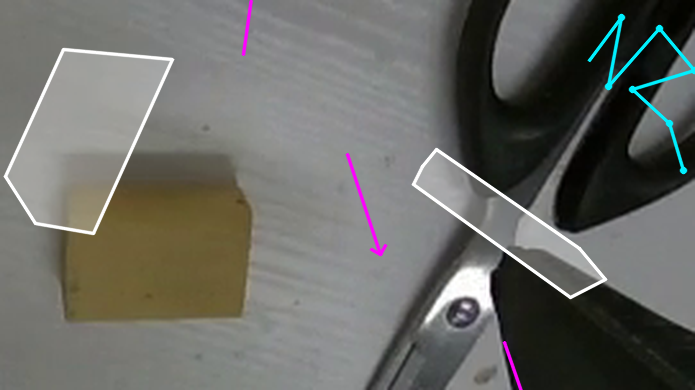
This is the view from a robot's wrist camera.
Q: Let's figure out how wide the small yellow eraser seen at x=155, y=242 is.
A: 32 mm
